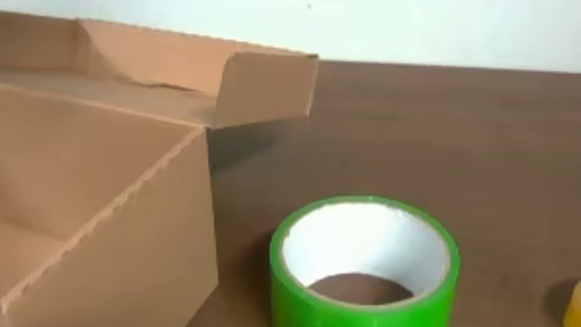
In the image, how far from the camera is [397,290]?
0.349 metres

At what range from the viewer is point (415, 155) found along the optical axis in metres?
0.476

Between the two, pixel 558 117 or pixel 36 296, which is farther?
pixel 558 117

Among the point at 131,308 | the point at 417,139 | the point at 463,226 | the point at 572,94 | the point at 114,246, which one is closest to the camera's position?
the point at 114,246

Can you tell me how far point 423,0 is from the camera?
0.589m

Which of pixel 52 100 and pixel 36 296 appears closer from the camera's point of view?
pixel 36 296

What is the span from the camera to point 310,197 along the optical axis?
0.430 m

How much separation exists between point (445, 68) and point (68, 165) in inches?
15.02

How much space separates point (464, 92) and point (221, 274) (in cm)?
30.3

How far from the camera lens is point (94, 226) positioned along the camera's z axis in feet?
0.780

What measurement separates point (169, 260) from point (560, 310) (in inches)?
8.07

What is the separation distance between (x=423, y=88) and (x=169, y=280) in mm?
344

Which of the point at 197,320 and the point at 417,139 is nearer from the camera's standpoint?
the point at 197,320

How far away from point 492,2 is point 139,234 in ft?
1.419

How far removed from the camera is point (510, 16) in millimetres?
585

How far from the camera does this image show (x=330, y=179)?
0.447m

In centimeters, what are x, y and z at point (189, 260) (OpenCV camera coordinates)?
(-5.0, 4.8, 31.6)

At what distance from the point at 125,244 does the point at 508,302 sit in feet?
0.677

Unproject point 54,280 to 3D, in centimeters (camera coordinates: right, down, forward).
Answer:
(-8.2, 4.1, 22.0)

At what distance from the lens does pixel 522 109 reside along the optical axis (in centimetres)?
53.7

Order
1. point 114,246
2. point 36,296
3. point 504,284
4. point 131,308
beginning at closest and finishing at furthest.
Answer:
point 36,296 → point 114,246 → point 131,308 → point 504,284

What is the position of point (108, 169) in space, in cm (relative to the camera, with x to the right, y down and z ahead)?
(-9.8, 0.3, 34.2)

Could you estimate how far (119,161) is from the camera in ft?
1.103
